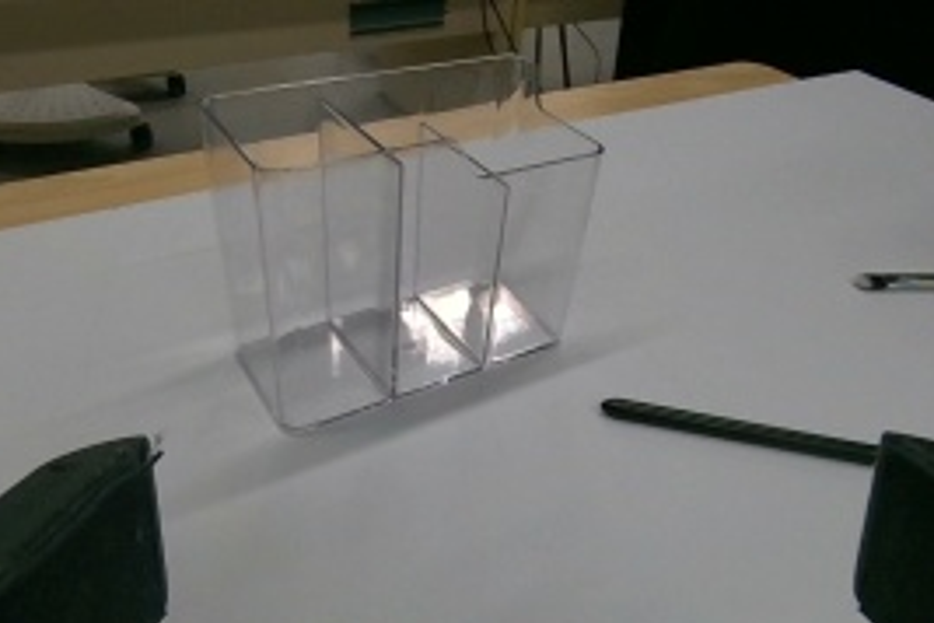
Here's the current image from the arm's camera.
(1) From the middle of the image, which direction, right or left, should a sideways sweep go so that it meets the thin black brush handle seen at (x=638, y=411) on its way to the border? Answer in JSON.
Solution: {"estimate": "right"}
(2) Is there more horizontal room between the thin black brush handle seen at (x=638, y=411) and the left edge of the photo than between it and the right edge? Answer in JSON.
Solution: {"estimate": "yes"}
